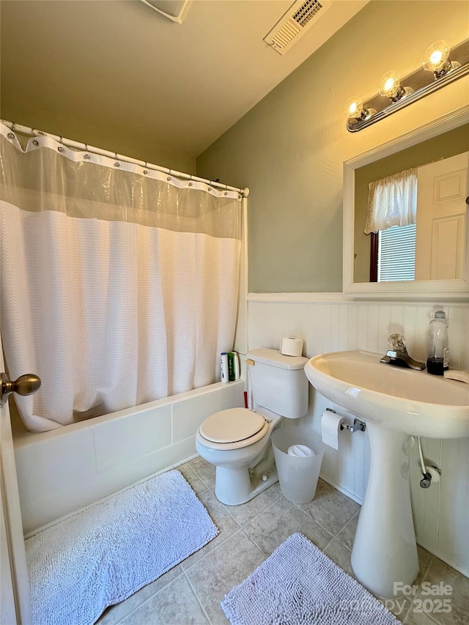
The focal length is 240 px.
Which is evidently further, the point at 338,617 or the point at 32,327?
the point at 32,327

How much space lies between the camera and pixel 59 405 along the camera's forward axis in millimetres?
1272

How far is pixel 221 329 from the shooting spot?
1820 millimetres

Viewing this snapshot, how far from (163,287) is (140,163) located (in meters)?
0.72

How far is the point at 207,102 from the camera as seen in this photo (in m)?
1.62

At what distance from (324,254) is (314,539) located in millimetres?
1357

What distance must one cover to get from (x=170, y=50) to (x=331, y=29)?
0.81 meters

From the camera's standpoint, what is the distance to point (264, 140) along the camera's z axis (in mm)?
1610

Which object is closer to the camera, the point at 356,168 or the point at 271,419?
the point at 356,168

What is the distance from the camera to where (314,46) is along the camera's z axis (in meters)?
1.27

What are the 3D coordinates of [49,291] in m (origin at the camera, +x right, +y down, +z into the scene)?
(-0.92, -0.10, 1.20)

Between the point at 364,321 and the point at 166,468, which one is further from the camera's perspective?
the point at 166,468

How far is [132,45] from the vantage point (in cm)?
123

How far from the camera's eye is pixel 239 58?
1320mm

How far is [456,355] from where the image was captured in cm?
92

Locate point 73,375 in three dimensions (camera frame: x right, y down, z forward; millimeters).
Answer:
(-864, 338, 1304)

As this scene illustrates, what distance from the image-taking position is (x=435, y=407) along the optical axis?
24.0 inches

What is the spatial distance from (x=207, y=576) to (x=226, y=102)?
252cm

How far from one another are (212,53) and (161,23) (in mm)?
271

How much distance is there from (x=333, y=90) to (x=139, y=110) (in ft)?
4.12

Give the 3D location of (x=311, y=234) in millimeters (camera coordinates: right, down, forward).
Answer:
(438, -444, 1388)

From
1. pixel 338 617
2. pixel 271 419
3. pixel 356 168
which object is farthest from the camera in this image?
pixel 271 419

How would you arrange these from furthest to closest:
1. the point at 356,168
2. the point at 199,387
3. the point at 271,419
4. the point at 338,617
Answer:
the point at 199,387
the point at 271,419
the point at 356,168
the point at 338,617
